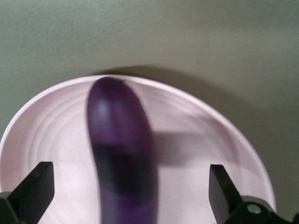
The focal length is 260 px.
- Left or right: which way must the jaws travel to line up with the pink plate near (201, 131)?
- right
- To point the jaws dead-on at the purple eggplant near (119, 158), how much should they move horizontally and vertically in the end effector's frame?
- left 0.5 centimetres / up 2.4 centimetres
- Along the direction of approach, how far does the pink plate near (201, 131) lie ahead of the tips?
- roughly 0.6 centimetres
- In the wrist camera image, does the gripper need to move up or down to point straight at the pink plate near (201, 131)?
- up
